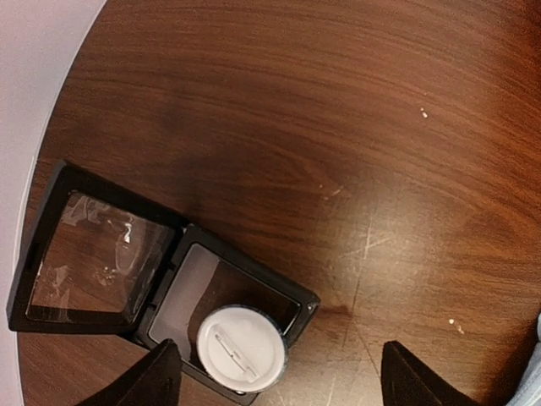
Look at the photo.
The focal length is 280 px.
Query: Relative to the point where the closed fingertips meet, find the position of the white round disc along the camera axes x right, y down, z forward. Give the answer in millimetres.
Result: (-17, 8, 23)
